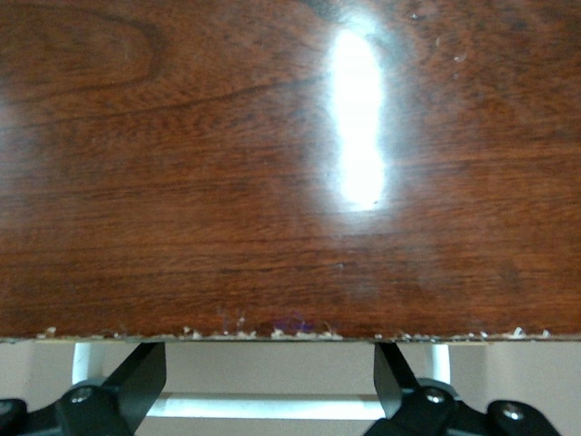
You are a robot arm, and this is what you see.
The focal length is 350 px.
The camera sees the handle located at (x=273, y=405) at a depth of 15.2 centimetres.
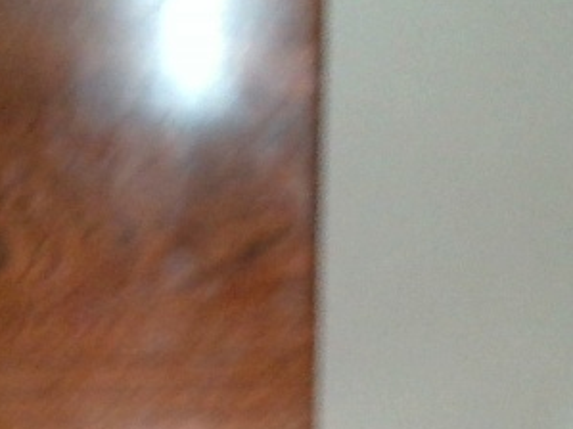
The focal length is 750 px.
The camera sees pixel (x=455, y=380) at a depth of 51.0 centimetres.
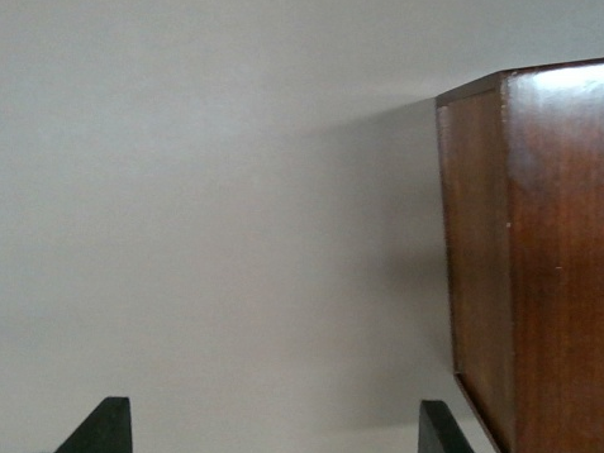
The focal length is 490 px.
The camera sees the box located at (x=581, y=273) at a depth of 37.3 centimetres.
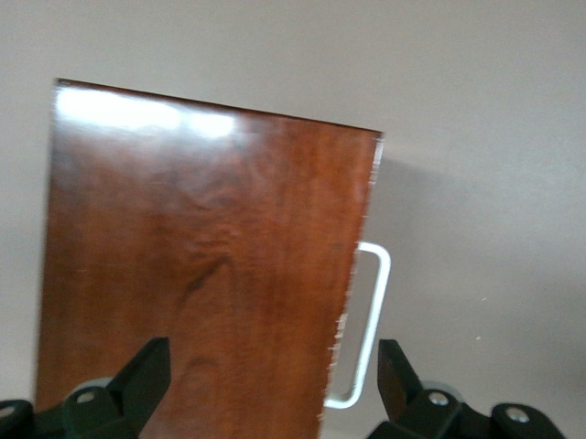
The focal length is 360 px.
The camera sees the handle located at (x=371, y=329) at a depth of 33.4 centimetres.
